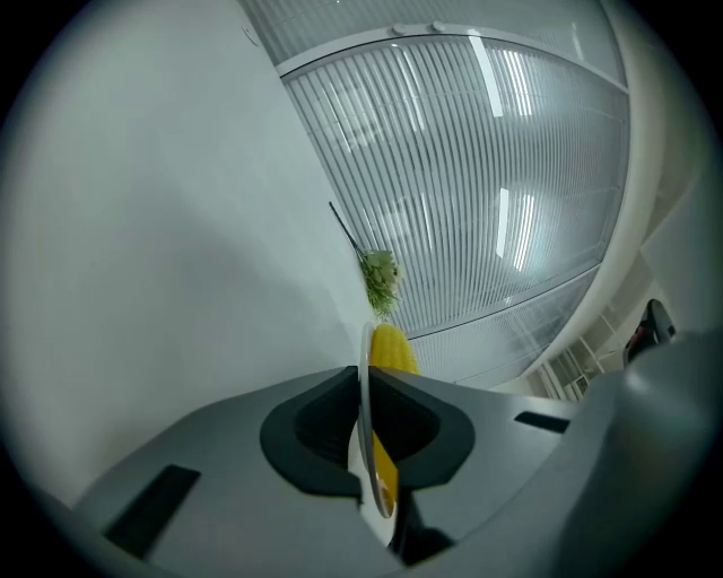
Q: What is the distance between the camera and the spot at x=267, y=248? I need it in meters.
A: ~0.100 meters
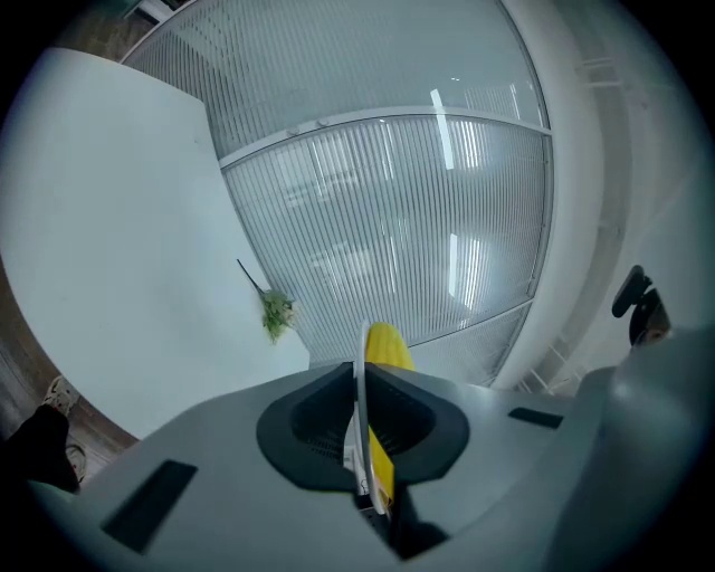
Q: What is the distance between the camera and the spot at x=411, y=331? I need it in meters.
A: ~0.853 meters
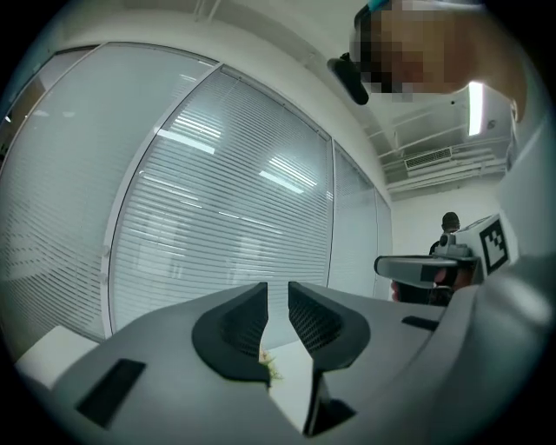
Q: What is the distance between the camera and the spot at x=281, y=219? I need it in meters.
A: ~0.634 meters
